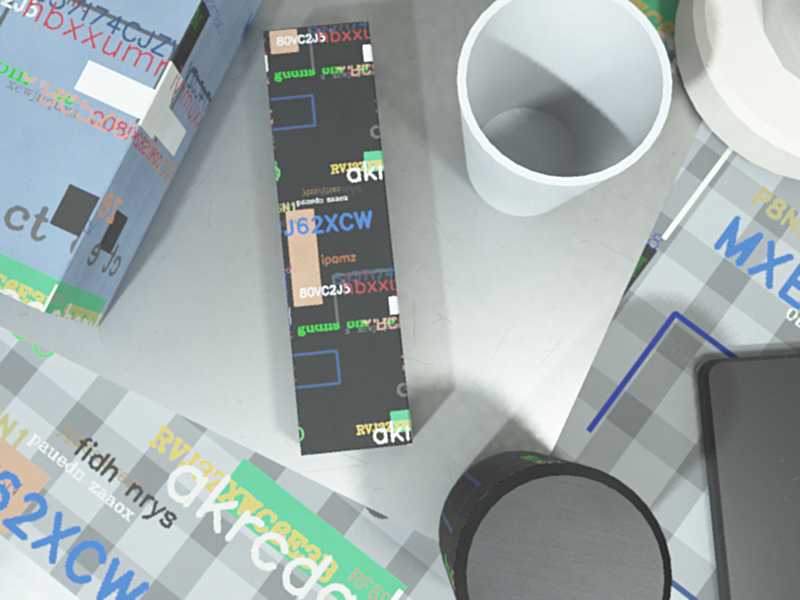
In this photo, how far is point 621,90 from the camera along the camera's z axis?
1.213ft

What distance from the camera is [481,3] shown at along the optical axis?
0.445 m

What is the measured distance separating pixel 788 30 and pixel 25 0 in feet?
1.046

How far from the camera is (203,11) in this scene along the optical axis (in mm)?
380

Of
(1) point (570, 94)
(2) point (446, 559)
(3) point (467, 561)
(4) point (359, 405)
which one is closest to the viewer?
(3) point (467, 561)

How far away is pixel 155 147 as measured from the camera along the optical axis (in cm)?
39.5

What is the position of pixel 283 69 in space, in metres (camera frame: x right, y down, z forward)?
(-0.051, -0.101, 0.401)

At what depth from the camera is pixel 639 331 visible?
429 millimetres

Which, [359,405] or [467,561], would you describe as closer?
[467,561]

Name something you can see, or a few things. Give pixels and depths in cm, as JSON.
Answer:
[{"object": "cup", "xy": [558, 98], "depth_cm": 41.7}]

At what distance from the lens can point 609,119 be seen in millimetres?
387

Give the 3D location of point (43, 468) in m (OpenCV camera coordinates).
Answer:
(-0.163, 0.077, 0.418)

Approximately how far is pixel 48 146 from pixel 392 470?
202 millimetres

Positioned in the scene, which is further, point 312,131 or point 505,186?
point 312,131

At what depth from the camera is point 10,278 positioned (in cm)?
36.0

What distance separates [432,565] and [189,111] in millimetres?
233

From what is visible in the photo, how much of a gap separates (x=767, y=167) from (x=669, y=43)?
7.7 centimetres

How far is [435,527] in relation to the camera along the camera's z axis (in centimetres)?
41.5
